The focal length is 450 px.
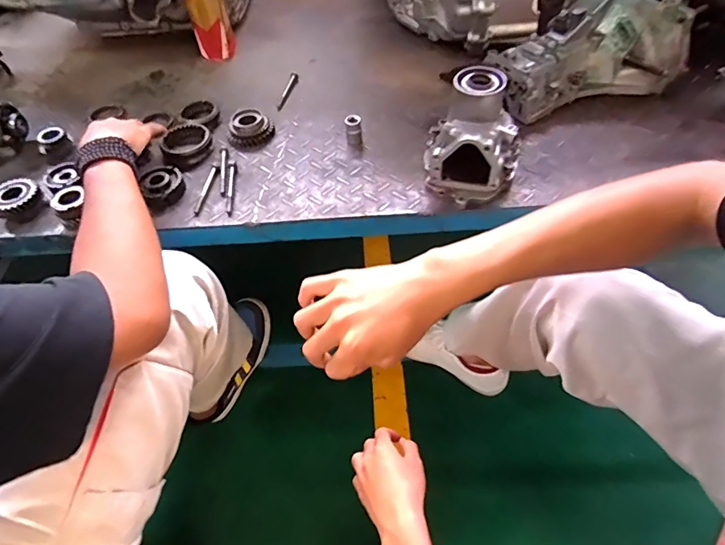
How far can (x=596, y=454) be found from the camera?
3.302ft

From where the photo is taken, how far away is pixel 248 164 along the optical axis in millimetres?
702

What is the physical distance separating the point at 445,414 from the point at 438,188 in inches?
26.31

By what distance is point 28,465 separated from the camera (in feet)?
1.25

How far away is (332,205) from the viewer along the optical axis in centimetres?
63.6

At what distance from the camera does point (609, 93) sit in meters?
0.76

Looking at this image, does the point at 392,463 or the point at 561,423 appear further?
the point at 561,423

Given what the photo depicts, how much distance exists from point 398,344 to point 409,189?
0.32m

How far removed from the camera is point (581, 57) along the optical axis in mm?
738

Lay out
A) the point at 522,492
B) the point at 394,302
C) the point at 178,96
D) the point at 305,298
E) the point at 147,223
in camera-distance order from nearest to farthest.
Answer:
the point at 394,302 → the point at 305,298 → the point at 147,223 → the point at 178,96 → the point at 522,492

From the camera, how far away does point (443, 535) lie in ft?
3.17

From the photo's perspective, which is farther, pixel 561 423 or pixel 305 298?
pixel 561 423

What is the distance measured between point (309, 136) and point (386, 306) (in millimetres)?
445

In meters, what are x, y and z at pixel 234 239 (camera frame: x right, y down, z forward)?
(-0.183, -0.048, 0.642)

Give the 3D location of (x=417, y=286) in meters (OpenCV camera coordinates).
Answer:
(0.048, 0.012, 0.389)

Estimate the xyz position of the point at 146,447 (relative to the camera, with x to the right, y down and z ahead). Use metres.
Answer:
(-0.243, 0.196, 0.503)

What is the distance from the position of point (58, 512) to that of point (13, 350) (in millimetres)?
202

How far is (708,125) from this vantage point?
0.70m

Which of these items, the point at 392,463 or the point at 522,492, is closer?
the point at 392,463

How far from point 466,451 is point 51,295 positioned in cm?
94.2

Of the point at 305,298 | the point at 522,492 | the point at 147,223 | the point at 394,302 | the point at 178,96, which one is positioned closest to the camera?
the point at 394,302

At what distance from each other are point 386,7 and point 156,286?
0.85 meters

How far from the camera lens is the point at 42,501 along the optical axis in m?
0.44
